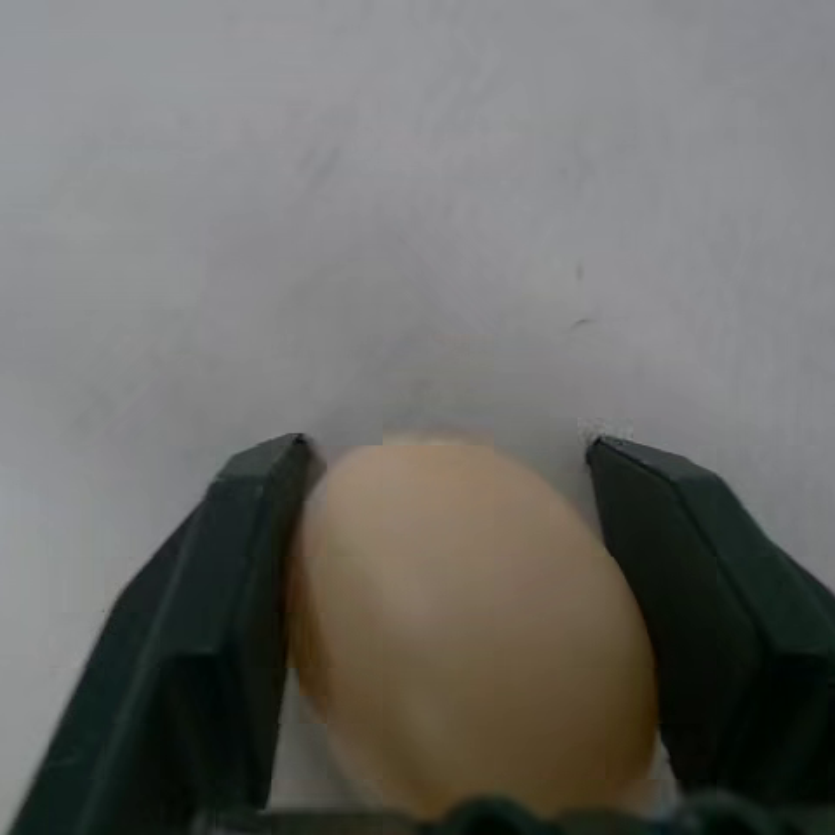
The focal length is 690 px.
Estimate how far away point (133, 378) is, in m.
0.106
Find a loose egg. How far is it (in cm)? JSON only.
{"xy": [461, 616], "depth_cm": 6.7}
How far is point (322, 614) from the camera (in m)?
0.075
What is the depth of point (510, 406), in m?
0.104
